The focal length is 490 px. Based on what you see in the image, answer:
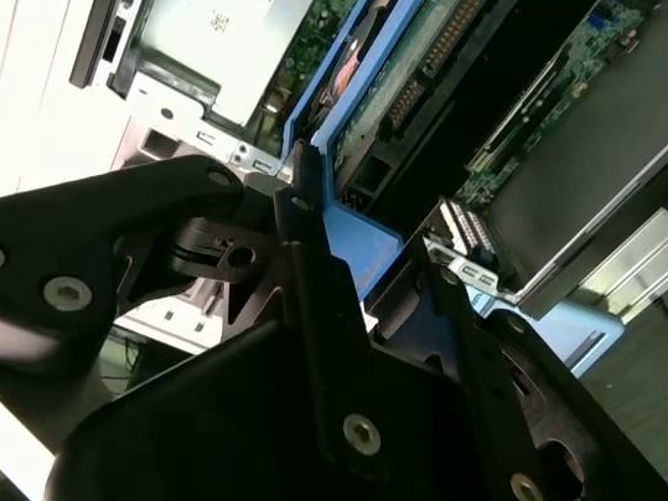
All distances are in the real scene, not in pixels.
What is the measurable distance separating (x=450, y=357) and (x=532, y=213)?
353 millimetres

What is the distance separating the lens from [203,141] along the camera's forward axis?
11.55 inches

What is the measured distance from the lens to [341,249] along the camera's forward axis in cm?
13.3

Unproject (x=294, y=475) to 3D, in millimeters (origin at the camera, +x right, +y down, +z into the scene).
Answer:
(-5, 29, 64)

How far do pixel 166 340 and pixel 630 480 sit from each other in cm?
59.4

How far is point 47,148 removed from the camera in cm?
46.7

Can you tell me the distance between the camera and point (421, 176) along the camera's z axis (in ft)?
0.43

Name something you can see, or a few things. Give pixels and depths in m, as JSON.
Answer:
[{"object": "blue rail", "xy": [356, 236], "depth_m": 0.131}]

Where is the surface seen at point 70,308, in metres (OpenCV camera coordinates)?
(-0.036, 0.008, 0.065)

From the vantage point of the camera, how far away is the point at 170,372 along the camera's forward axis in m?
0.07

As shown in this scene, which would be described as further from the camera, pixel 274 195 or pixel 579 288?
pixel 579 288

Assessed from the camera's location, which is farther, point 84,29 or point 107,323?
point 84,29

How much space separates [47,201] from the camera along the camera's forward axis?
0.254ft

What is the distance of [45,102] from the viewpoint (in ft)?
1.45

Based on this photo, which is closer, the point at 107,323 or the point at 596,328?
the point at 107,323

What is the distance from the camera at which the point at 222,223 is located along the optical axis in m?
0.10

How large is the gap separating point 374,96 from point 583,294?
54.5 centimetres
